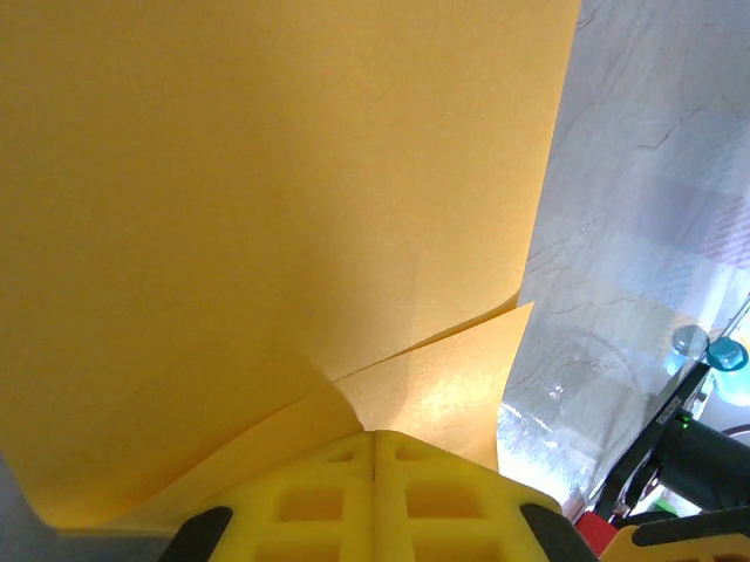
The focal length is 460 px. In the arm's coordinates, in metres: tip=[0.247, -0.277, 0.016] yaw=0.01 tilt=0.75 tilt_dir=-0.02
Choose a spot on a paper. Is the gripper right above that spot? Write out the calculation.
Paper: pixel (270, 187)
Going straight down, the gripper lands at: (365, 450)
Error right in the picture: about -0.016 m
Error up in the picture: about 0.059 m
Picture right, in the arm's axes = (cos(yaw), sin(yaw)) = (cos(0.01), sin(0.01)) = (1.000, 0.010)
Picture up, in the arm's axes = (-sin(yaw), cos(yaw)) = (-0.010, 1.000)
Move = error right * picture right + error up * picture up = -0.016 * (1.000, 0.010) + 0.059 * (-0.010, 1.000) = (-0.017, 0.059) m
New position = tip + move = (0.247, -0.277) + (-0.017, 0.059) = (0.230, -0.218) m
Length of the move = sqrt((-0.017)^2 + 0.059^2) = 0.061 m
Lined up (within 0.02 m)? 0.061 >= 0.02, so no
